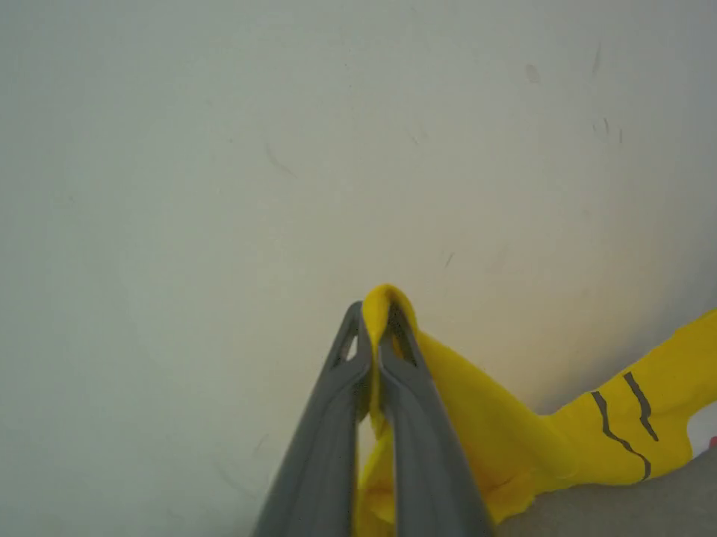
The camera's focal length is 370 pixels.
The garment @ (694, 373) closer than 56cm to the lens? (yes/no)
Yes.
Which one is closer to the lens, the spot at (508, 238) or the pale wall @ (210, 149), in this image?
The pale wall @ (210, 149).
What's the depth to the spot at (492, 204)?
Around 29.9cm.
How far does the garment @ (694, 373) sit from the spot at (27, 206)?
Around 45.4cm.
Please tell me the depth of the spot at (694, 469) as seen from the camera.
Around 21.4cm.
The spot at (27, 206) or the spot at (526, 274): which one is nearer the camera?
The spot at (27, 206).
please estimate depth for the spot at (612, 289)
Around 36.6cm.
